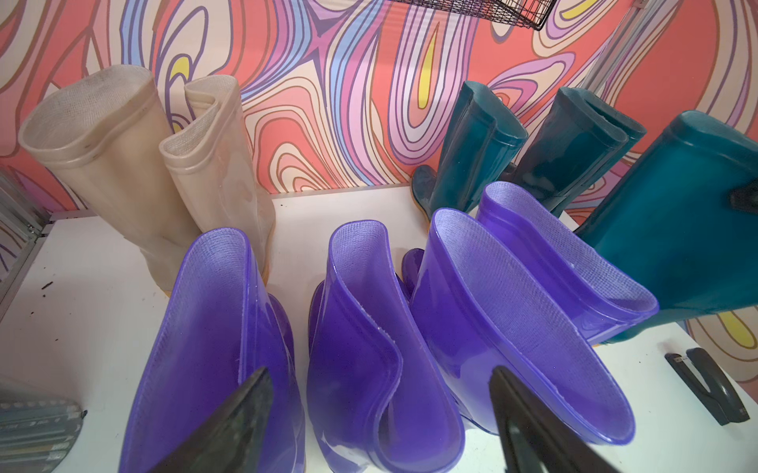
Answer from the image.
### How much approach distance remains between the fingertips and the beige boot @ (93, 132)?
0.173 metres

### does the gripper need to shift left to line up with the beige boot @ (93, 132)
yep

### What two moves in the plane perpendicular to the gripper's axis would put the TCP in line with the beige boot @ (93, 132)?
left by 0.242 metres, up by 0.058 metres

